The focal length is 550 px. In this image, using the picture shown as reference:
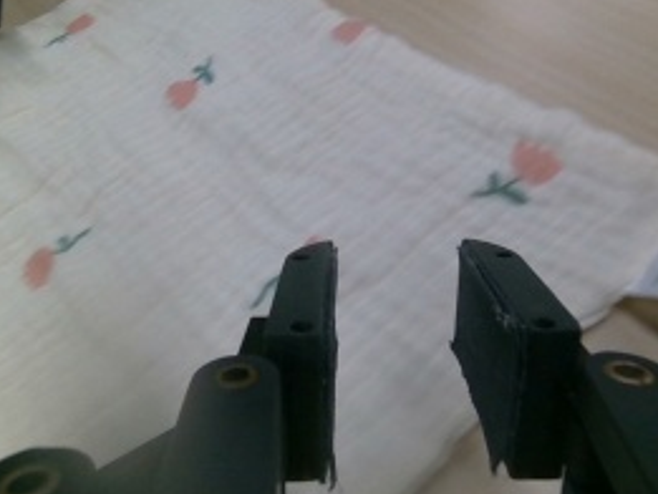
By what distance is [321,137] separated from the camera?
0.198 meters

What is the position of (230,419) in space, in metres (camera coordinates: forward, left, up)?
(0.061, 0.011, -0.019)

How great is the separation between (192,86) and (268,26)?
0.145 feet

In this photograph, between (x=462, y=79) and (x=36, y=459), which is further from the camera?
(x=462, y=79)

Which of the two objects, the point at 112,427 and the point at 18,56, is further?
the point at 18,56

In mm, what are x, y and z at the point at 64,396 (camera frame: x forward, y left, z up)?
(162, 78, -44)

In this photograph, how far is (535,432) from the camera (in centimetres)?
7.6

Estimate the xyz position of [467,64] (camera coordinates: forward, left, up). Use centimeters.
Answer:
(20.4, -5.2, 6.9)

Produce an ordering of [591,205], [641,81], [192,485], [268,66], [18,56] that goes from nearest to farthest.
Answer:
[192,485] < [591,205] < [641,81] < [268,66] < [18,56]

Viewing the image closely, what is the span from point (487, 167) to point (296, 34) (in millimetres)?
109

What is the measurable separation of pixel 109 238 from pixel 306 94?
9.0 centimetres

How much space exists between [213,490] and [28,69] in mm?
268

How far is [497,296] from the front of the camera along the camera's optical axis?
3.27 inches

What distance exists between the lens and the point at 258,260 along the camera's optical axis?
0.175 metres

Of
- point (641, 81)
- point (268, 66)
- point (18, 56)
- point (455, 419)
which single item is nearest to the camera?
point (455, 419)

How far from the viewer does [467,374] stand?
0.316ft

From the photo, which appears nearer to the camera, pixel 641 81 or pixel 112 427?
pixel 112 427

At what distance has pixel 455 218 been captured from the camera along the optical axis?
168 mm

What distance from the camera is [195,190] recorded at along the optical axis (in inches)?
7.75

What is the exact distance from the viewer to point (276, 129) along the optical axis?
20.5cm

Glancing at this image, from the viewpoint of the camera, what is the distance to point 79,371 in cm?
16.6

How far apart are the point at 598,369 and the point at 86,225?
17.8cm

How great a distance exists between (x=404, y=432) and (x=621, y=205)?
0.304 ft
